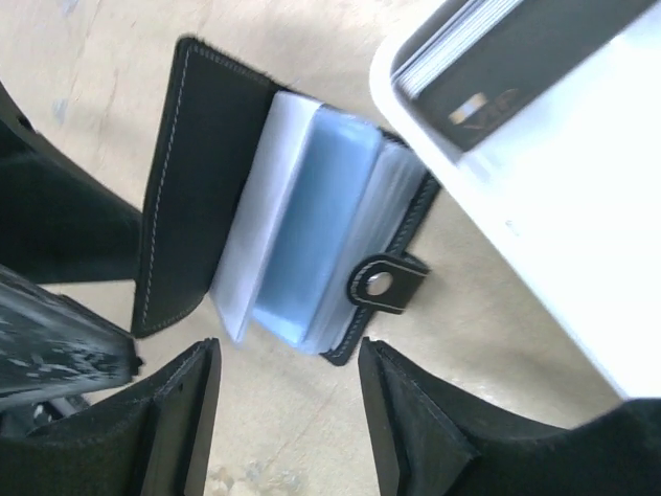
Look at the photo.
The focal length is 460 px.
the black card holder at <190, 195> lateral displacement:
3.4 centimetres to the left
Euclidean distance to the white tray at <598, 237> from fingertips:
11.8 centimetres
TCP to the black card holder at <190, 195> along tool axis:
4.6 centimetres
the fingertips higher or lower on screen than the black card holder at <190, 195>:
lower
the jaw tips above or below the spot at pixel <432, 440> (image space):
above
